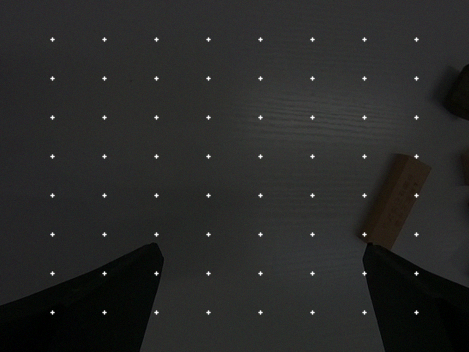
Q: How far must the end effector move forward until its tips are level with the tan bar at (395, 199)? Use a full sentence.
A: In the pointing direction, the distance still to close between the jaws and the tan bar at (395, 199) is 3.6 in.
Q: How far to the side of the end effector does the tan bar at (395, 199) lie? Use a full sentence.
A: To line the gripper up with the tan bar at (395, 199), it needs to move 3.9 in right.
